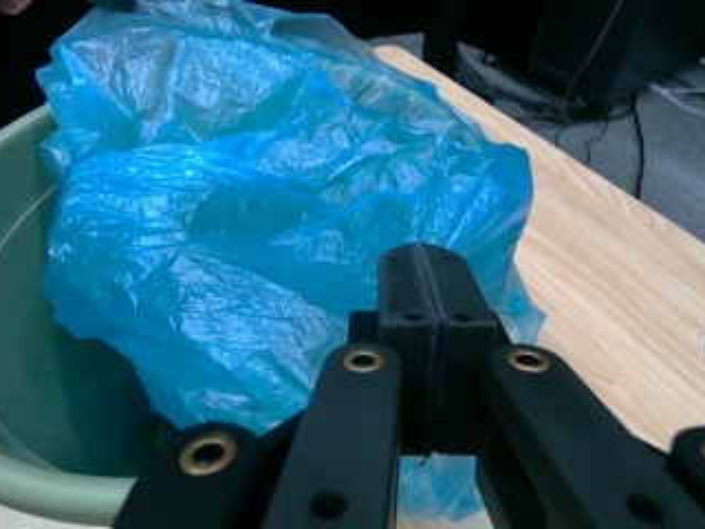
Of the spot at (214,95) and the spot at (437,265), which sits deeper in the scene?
spot at (214,95)
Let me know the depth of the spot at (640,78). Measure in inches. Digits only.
61.3
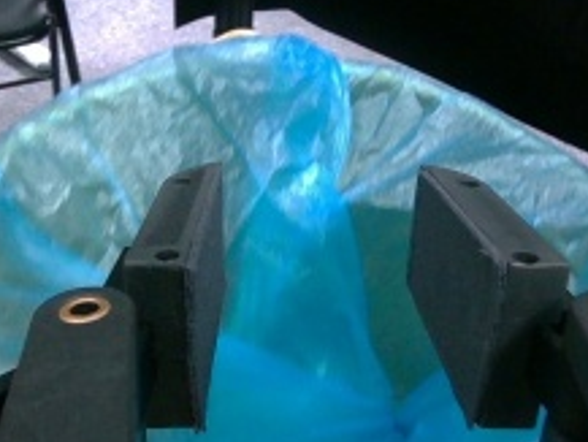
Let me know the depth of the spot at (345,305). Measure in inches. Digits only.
7.7
